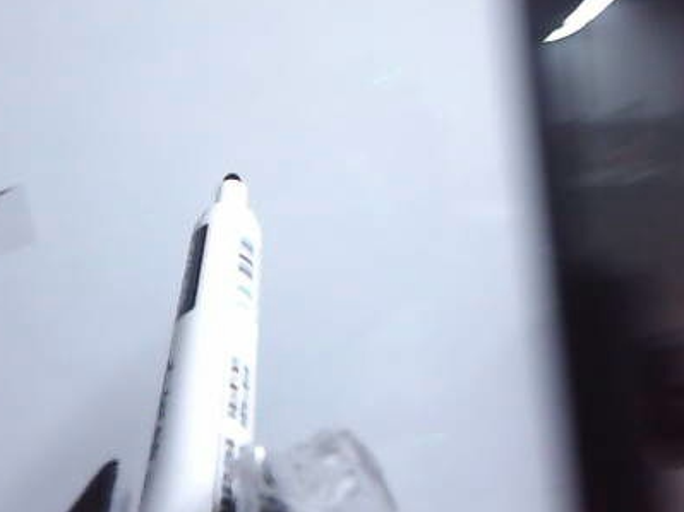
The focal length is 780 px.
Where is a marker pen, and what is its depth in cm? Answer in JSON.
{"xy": [206, 403], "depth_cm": 11.4}
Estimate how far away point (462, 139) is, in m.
0.319
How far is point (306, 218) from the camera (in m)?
0.331
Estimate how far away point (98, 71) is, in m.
0.344
